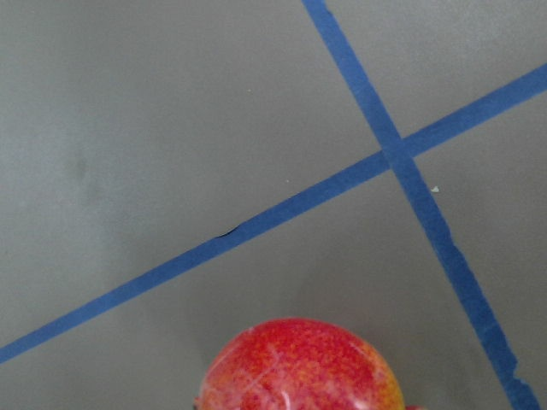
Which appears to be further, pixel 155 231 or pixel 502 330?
pixel 155 231

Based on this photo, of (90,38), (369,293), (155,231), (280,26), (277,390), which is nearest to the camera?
(277,390)

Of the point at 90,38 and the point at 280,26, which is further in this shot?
the point at 90,38

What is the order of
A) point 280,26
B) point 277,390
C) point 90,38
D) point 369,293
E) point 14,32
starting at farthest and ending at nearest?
point 14,32
point 90,38
point 280,26
point 369,293
point 277,390

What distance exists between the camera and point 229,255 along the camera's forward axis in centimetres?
21.3

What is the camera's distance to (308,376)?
0.151 metres

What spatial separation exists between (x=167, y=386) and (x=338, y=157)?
0.521 feet

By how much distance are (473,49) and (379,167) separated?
0.212 feet

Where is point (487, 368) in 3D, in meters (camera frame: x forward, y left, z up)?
(0.163, -0.089, -0.069)

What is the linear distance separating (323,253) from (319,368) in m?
0.057

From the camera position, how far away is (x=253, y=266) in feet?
0.679

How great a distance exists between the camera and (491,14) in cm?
17.0

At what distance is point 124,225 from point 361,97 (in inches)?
6.18

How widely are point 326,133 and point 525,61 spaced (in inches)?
3.48

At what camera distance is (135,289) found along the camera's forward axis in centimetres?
23.5

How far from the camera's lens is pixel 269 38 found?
211 millimetres

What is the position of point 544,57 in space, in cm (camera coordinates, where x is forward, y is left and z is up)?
(16.2, -11.2, 6.0)

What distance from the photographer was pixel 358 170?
0.617ft

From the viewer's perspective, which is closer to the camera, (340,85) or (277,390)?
(277,390)

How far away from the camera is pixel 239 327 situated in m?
0.208

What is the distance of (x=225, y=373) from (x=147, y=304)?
0.088 m

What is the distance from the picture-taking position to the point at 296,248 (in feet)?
0.652

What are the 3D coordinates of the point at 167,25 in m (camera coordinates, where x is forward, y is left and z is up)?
(0.237, 0.064, 0.107)
